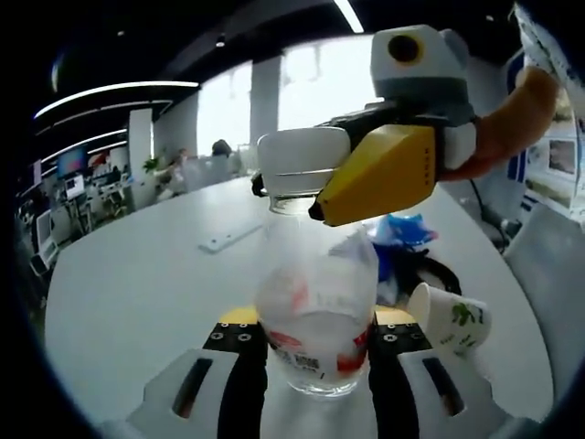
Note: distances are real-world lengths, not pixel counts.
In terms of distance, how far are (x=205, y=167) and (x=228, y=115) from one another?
7.555 feet

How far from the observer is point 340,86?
2.12 meters

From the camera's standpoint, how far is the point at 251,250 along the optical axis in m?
0.34

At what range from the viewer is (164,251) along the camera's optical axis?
0.31 meters

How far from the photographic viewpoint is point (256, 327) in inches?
3.30

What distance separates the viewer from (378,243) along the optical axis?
0.961ft

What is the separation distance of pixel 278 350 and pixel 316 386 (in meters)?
0.04

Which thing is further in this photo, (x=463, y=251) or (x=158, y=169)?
(x=158, y=169)

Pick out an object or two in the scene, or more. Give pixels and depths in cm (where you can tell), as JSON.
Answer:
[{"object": "white table", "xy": [137, 293]}, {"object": "white power strip", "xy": [228, 237], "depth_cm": 38.0}, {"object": "clear plastic bottle", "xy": [315, 306]}, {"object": "tipped paper cup", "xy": [448, 320], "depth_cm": 11.7}, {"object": "black cable", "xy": [439, 274]}, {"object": "blue bag", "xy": [407, 233], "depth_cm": 30.9}]

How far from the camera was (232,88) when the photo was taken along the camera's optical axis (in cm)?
272.0

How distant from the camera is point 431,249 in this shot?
1.102ft

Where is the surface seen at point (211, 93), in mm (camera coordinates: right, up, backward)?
(-2059, 2711, -2924)

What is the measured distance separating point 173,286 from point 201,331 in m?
0.11

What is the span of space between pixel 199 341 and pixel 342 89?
2828 millimetres

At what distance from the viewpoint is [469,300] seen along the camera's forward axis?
0.424 feet

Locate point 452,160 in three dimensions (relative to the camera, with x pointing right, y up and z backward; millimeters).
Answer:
(61, 28, -65)

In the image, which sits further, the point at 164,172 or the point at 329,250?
the point at 164,172

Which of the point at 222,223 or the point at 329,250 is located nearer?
the point at 329,250
